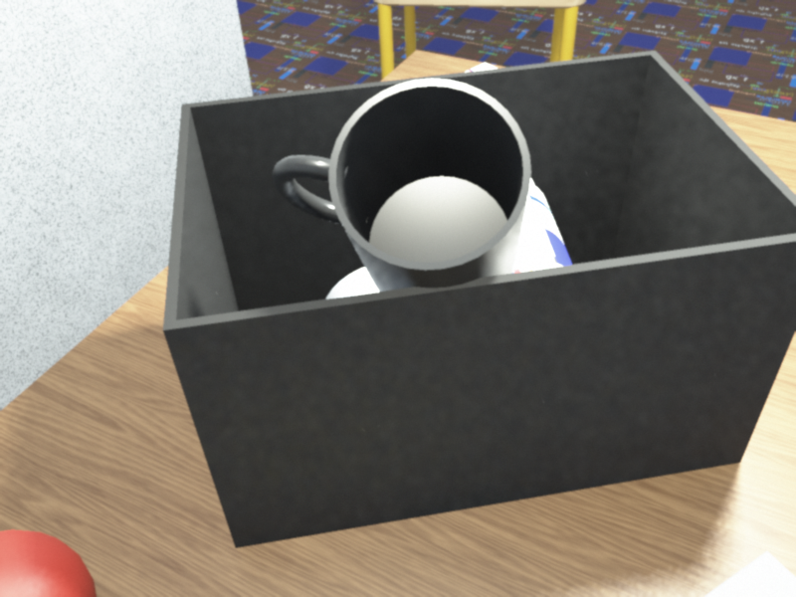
the mug at [423, 185] range from camera (mm)	424
farthest of pixel [552, 49] and pixel [315, 129]	pixel [552, 49]
pixel [401, 347] depth (from camera) (mm)	355
